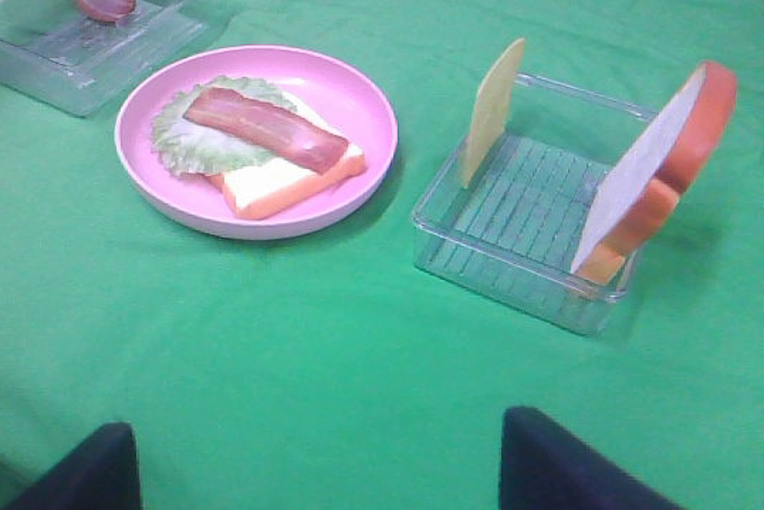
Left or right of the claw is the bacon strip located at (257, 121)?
Left.
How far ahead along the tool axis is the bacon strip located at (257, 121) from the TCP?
42.0 centimeters.
